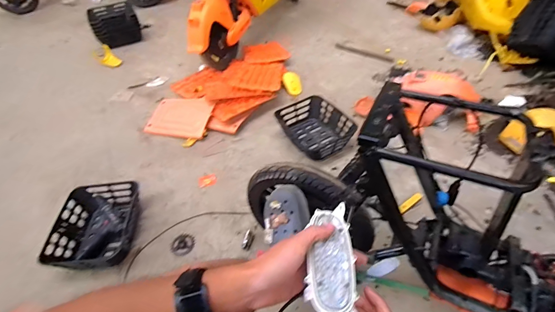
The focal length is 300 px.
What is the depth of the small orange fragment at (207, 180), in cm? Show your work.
Edge pixels: (198, 182), (216, 178)
True size ≈ 8.1 cm
Size in the image = √((216 − 198)² + (182 − 178)²) = 18 px
Distance = focal length × true size / size in the image = 300 × 8.1 / 18 = 135.0 cm
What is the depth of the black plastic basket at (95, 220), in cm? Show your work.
Edge pixels: (50, 231), (136, 231)
True size ≈ 31.8 cm
Size in the image = 136 − 50 = 86 px
Distance = focal length × true size / size in the image = 300 × 31.8 / 86 = 110.9 cm
